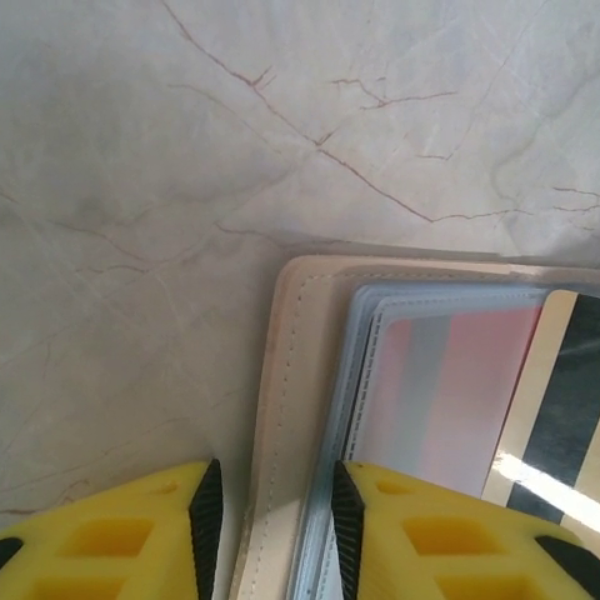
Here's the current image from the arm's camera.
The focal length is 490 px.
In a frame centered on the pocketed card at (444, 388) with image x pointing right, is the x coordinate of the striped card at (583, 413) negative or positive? positive
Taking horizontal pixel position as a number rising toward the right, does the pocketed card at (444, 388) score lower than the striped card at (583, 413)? yes
